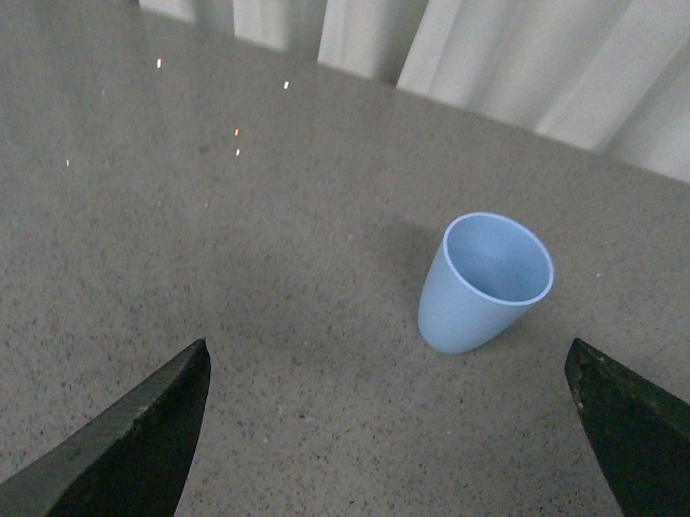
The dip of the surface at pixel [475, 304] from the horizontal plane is 82°.
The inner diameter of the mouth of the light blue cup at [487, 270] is 7.4 cm.
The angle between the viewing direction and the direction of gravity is 40°.
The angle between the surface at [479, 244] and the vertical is 11°.
